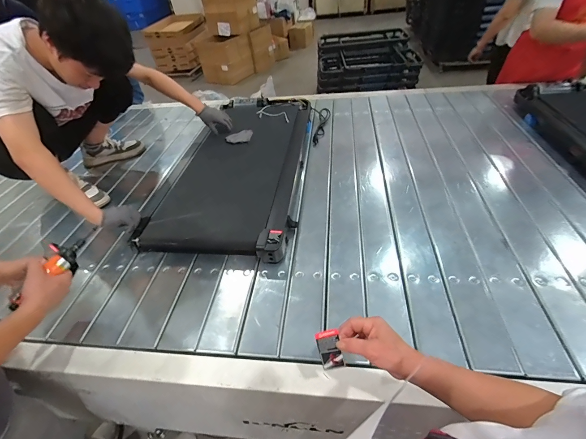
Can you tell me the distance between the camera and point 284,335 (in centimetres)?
70.9

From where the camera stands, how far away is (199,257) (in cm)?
93.6

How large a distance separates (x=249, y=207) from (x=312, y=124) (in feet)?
2.344

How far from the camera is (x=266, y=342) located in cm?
70.8

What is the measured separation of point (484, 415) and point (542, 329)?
44.7 centimetres

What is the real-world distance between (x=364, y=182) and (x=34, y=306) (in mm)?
982

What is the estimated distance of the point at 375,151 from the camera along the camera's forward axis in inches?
53.18

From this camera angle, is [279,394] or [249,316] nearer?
[279,394]

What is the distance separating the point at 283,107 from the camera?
1504 mm

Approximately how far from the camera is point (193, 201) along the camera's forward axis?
1.065 meters

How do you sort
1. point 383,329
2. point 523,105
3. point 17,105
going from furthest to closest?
point 523,105 > point 17,105 > point 383,329

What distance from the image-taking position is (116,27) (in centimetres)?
85.0

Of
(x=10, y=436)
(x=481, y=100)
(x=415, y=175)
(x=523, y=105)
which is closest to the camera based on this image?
(x=10, y=436)

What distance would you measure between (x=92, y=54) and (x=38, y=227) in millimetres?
792

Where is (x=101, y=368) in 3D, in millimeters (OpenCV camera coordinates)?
(-445, 345, 694)

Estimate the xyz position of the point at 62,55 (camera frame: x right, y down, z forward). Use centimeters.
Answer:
(-65.7, -46.7, 85.2)

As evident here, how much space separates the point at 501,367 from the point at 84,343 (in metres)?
0.965

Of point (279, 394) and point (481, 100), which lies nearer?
point (279, 394)

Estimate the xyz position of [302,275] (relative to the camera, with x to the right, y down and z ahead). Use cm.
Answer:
(2.7, 15.5, 83.5)

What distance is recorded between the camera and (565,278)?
29.69 inches

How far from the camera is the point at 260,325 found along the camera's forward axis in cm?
73.8

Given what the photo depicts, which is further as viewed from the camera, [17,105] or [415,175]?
[415,175]

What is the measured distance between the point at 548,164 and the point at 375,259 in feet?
2.810
